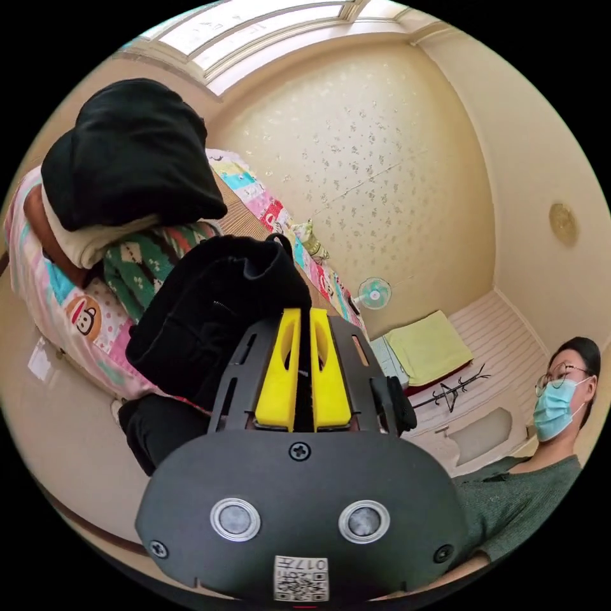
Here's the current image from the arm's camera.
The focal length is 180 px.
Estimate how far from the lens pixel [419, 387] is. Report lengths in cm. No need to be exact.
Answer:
226 cm
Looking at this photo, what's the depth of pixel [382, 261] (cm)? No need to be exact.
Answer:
201 cm
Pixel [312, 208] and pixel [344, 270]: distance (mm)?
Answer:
825 mm
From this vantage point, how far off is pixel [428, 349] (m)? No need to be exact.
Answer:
2.28 m
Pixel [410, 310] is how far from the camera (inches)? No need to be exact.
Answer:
100 in
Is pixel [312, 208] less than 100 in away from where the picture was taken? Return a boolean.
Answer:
true
